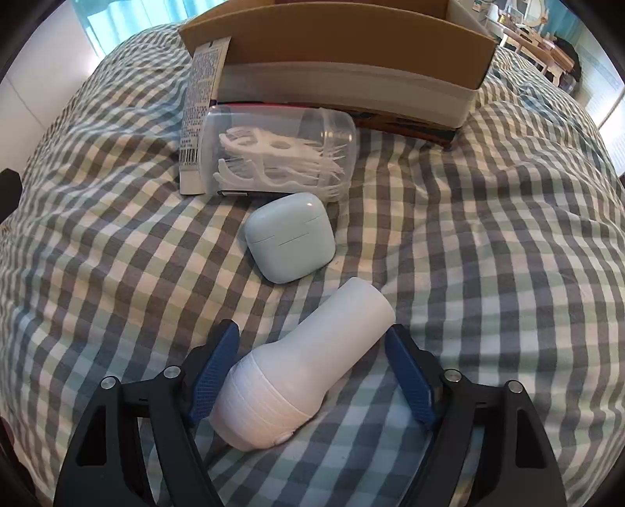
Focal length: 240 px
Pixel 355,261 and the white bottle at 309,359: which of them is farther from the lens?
My answer is pixel 355,261.
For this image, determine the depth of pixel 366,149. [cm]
Its depth is about 17.2 cm.
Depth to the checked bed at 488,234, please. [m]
The camera is 0.111 m from the checked bed at 488,234.
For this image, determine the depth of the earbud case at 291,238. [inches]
Its depth is about 5.4 in.
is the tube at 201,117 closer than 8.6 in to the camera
Yes.
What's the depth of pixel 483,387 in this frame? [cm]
6.1 cm or so.
